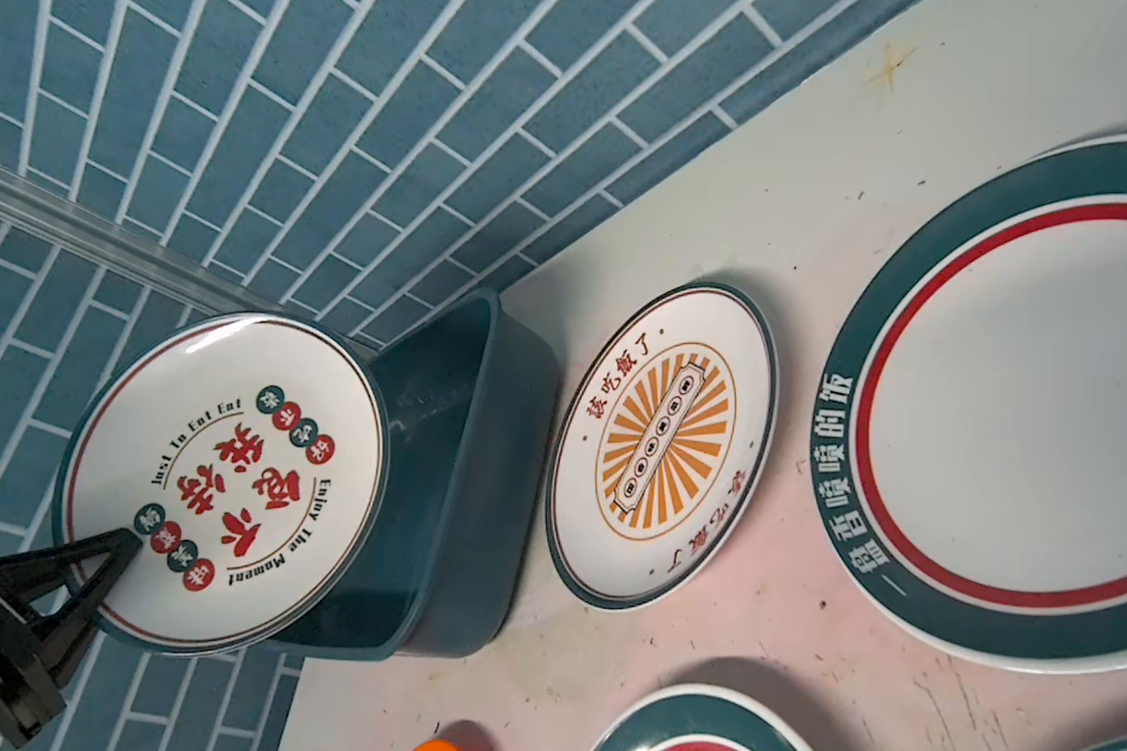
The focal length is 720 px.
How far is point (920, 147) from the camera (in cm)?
35.6
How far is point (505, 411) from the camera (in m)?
0.473
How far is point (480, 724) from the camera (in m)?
0.460
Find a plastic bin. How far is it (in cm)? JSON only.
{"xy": [499, 376], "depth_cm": 47.2}
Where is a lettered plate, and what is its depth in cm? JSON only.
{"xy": [229, 447], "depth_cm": 44.4}
